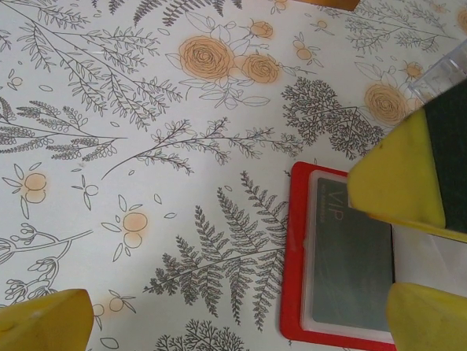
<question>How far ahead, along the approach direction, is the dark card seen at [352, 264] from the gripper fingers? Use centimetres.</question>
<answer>about 7 cm</answer>
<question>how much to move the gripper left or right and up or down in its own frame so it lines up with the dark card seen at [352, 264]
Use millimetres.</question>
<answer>right 69 mm / down 47 mm</answer>
